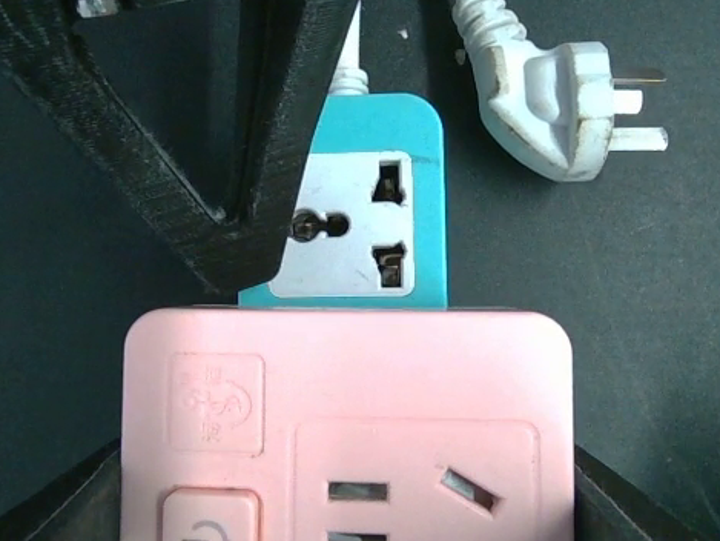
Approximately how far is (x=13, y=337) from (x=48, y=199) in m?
0.042

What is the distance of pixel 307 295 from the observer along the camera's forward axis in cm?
14.4

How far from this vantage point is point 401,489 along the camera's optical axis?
0.080m

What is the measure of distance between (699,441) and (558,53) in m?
0.115

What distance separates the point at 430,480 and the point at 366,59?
13.1 cm

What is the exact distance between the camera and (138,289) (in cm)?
17.4

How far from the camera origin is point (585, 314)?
0.570 feet

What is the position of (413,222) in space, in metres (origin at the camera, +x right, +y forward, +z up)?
(0.013, 0.145, 0.012)

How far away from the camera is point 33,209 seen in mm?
174

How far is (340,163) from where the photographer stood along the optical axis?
146 millimetres

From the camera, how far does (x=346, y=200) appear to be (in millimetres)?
145

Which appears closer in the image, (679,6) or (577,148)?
(577,148)

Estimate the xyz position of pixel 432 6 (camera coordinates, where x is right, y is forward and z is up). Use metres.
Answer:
(0.021, 0.176, 0.077)

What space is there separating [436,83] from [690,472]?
132 mm

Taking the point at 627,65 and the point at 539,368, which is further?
the point at 627,65

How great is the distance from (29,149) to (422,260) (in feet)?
0.398

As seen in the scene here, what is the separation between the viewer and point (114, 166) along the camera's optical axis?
102 millimetres

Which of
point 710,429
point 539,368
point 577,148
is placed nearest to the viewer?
point 539,368

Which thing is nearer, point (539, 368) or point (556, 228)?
point (539, 368)

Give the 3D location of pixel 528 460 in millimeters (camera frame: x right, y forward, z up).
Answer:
(22, 80, -25)

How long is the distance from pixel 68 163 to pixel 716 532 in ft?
0.703

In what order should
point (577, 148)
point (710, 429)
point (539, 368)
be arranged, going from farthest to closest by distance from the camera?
point (710, 429), point (577, 148), point (539, 368)

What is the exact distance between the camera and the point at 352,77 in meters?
0.157
